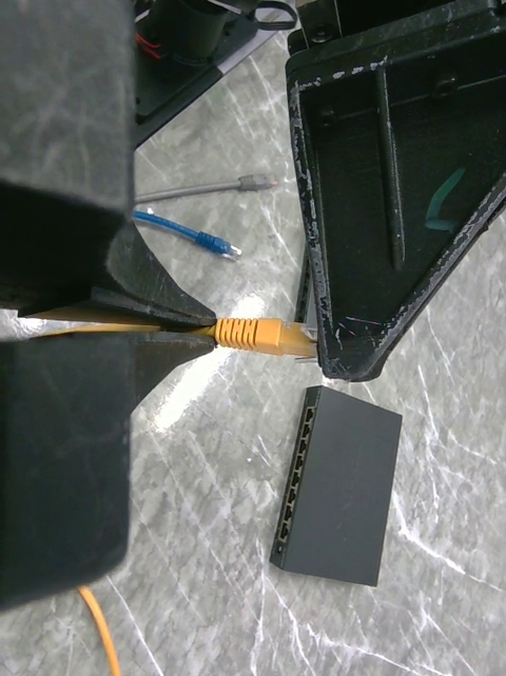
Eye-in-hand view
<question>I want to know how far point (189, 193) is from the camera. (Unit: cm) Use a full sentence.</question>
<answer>Judging by eye, point (189, 193) is 38.6 centimeters from the camera.</answer>
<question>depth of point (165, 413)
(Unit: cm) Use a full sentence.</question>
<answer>Point (165, 413) sits 34.3 centimeters from the camera.</answer>
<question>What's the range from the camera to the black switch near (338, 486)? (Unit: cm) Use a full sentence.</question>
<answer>The distance from the camera to the black switch near (338, 486) is 36.9 centimeters.</answer>
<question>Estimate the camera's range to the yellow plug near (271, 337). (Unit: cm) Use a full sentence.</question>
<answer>The yellow plug near (271, 337) lies at roughly 12.9 centimeters from the camera.</answer>
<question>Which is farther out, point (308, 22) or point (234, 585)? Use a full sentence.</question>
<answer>Depth comparison of point (308, 22) and point (234, 585): the farther is point (234, 585).</answer>
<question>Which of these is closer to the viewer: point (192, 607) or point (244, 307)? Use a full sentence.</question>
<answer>Of point (192, 607) and point (244, 307), nearest the camera position is point (192, 607).</answer>
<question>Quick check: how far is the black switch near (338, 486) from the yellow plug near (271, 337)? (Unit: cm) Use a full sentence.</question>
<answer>The distance of the black switch near (338, 486) from the yellow plug near (271, 337) is about 28.0 centimeters.</answer>
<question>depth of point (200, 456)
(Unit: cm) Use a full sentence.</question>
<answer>In camera coordinates, point (200, 456) has a depth of 34.8 centimeters.</answer>
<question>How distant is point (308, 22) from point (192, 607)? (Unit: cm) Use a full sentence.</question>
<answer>The straight-line distance between point (192, 607) and point (308, 22) is 36.8 centimeters.</answer>
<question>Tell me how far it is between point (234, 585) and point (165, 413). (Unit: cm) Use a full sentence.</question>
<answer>A string stretched from point (234, 585) to point (165, 413) would measure 15.3 centimeters.</answer>
